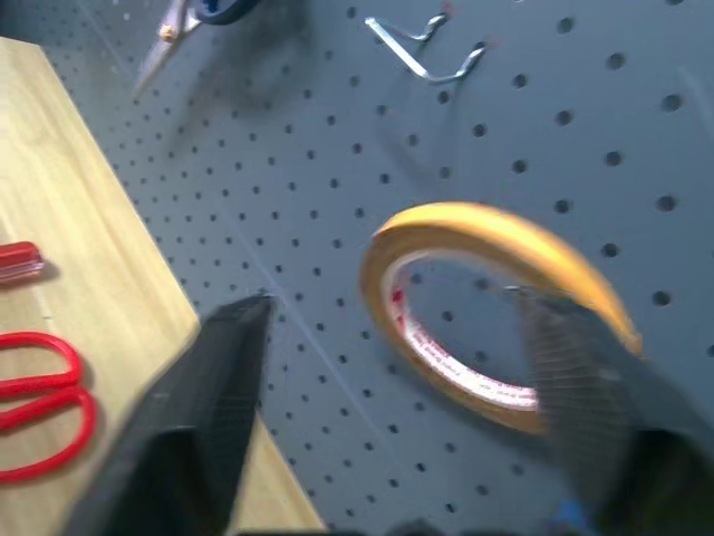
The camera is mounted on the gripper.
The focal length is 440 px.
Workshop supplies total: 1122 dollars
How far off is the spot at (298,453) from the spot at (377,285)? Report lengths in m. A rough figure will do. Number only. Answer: 0.16
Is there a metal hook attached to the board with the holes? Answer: Yes, a shiny metal hook is attached to the board.
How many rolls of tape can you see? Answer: There is one roll of tape.
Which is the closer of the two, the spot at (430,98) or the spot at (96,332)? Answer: spot at (430,98)
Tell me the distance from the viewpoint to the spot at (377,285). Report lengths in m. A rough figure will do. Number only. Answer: 0.20
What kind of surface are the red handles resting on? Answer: They are resting on a light wooden surface.
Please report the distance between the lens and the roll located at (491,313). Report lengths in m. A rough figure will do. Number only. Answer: 0.20
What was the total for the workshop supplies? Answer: The workshop supplies total was 1122 dollars.
